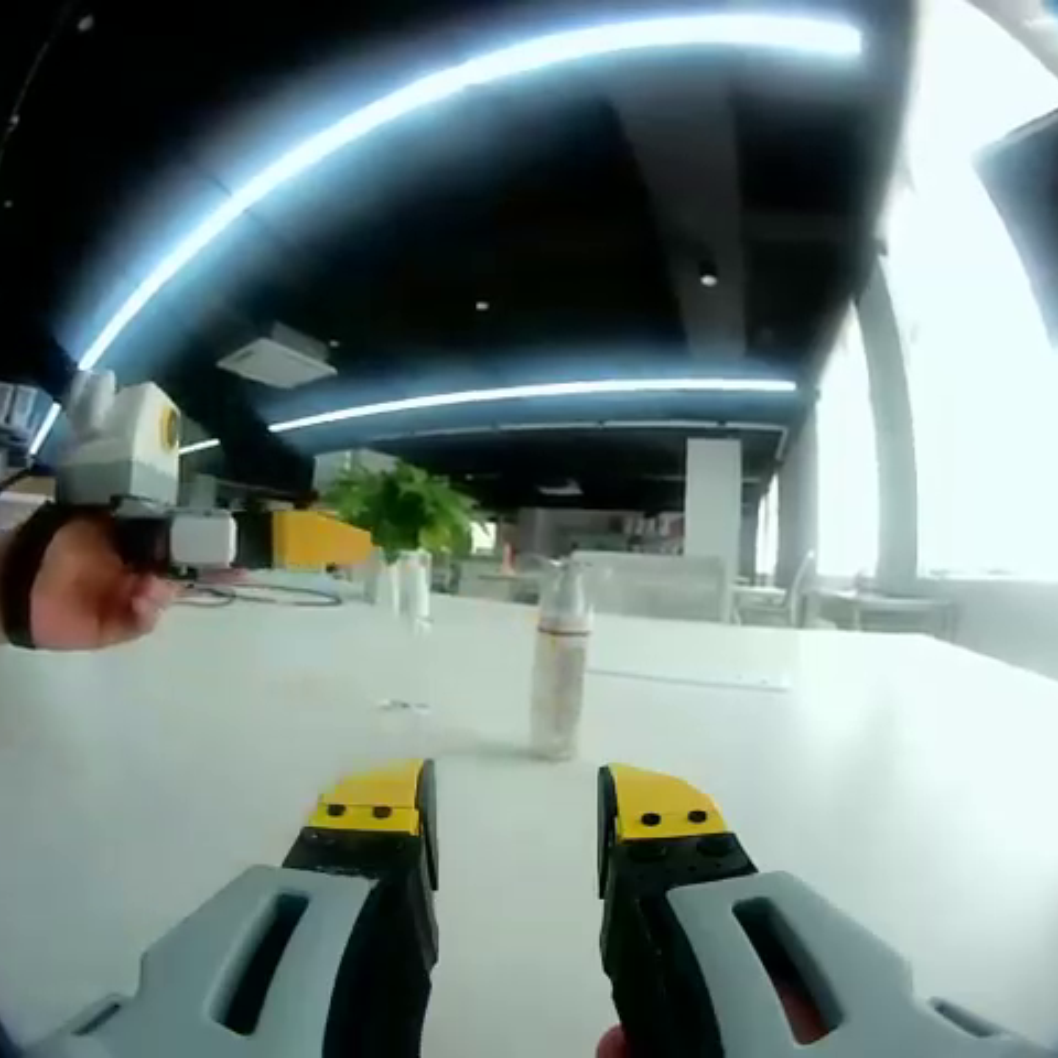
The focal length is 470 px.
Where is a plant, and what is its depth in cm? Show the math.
Position in the image: (411, 508)
Opposite edges: (395, 466), (400, 550)
Span in the image = √((400 - 395)² + (550 - 466)²) = 84 px
Physical span ≈ 18.1 cm
Distance from the camera = focal length · physical span / span in the image = 470 · 18.1 / 84 = 101.3 cm
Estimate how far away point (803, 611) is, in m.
2.315
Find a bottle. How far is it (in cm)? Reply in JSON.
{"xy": [563, 629], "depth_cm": 27.4}
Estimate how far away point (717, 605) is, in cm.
119.5
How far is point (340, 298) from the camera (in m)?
2.938
